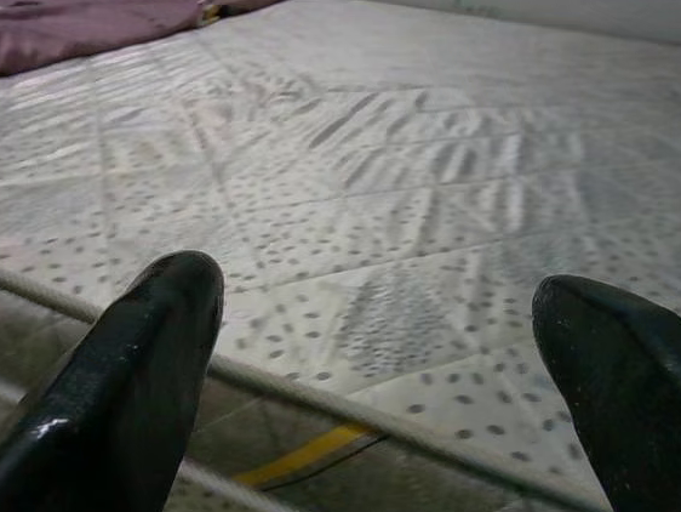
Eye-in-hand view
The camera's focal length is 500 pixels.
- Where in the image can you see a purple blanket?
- (93, 13)
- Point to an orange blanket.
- Not in view
